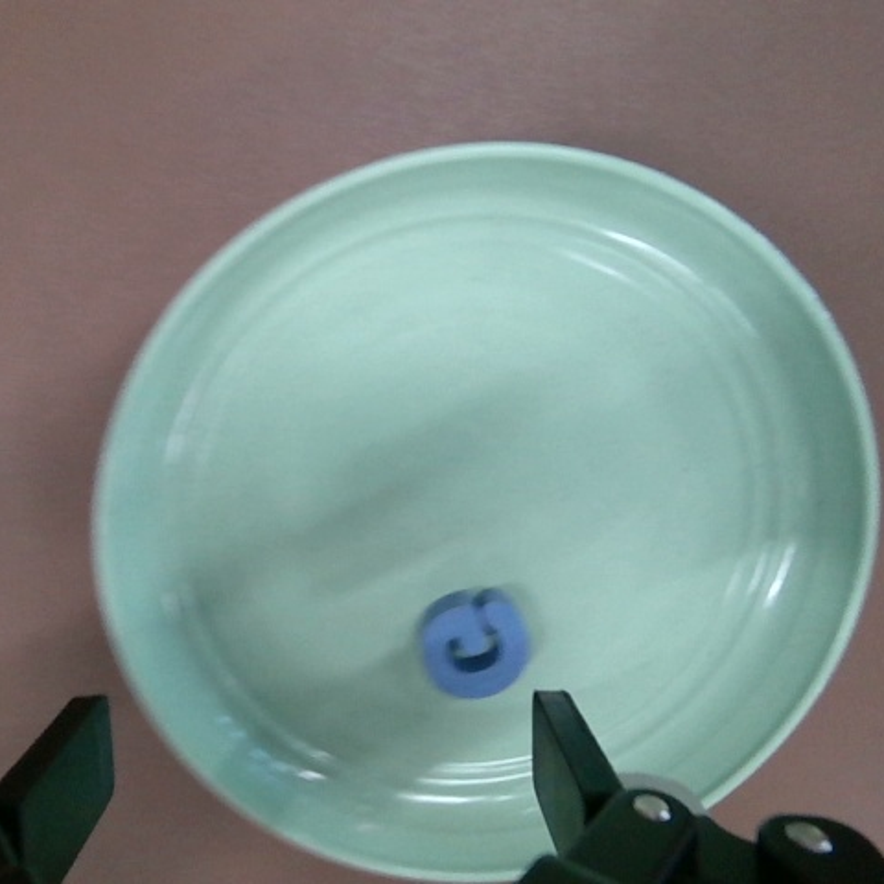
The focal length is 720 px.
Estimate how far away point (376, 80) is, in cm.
17.8
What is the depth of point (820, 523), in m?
0.188
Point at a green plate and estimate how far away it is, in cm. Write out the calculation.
Location: (522, 369)
Edges: (113, 641), (853, 369)
Apparent size = √((853 − 113)² + (641 − 369)²) = 788 px
True size ≈ 19.5 cm
Depth = focal length × true size ÷ apparent size = 720 × 19.5 ÷ 788 = 17.8 cm
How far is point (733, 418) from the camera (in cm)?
19.2
